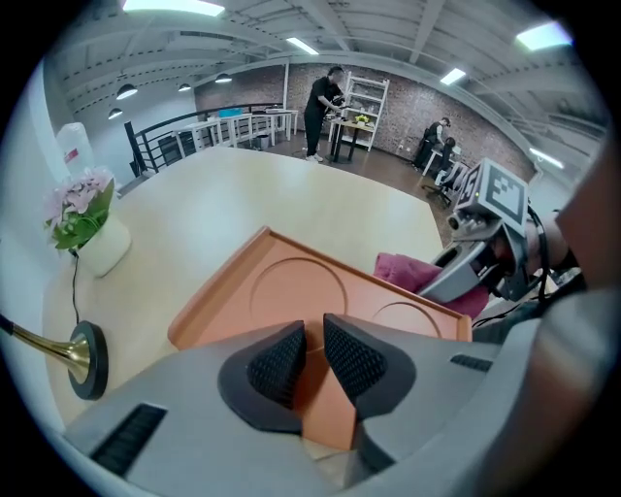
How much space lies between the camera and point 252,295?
0.368ft

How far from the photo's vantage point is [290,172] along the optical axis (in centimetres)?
42.3

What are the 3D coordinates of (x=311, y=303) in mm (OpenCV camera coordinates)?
(0, 47, 115)

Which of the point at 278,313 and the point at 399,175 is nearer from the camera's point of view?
the point at 278,313

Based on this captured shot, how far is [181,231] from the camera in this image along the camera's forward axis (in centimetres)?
23.4

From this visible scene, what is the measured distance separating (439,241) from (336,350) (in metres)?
0.379

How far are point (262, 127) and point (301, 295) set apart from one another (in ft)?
16.055

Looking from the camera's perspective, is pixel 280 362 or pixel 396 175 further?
pixel 396 175

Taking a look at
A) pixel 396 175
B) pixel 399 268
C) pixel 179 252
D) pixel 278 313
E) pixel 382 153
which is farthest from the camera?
pixel 382 153

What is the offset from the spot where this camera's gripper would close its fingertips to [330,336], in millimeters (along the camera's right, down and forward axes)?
(6, 15, -11)

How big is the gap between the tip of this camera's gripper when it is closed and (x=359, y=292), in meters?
0.039

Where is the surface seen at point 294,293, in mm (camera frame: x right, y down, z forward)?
(-15, 40, 118)

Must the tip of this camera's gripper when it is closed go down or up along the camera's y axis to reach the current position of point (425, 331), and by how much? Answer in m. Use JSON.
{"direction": "down", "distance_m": 0.026}

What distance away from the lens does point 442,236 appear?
1664 mm

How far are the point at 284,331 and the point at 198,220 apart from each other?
0.296 meters

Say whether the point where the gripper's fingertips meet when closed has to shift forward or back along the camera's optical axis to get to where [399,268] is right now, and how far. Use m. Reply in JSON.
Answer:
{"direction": "forward", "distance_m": 0.040}

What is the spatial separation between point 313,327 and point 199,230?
0.274 meters

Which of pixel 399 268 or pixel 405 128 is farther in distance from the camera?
pixel 405 128

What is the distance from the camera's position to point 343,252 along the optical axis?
0.247 meters

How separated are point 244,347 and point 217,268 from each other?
0.577 ft

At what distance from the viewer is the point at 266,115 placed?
2464 mm

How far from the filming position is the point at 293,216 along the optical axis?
29.2cm

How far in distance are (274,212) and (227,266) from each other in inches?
7.83

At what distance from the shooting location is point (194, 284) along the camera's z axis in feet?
0.578

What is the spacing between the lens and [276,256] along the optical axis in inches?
5.43

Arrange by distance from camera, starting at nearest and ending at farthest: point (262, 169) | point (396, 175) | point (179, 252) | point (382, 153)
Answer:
point (179, 252) → point (262, 169) → point (396, 175) → point (382, 153)

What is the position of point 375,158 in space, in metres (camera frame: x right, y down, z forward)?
(1.642, -2.275, 3.325)
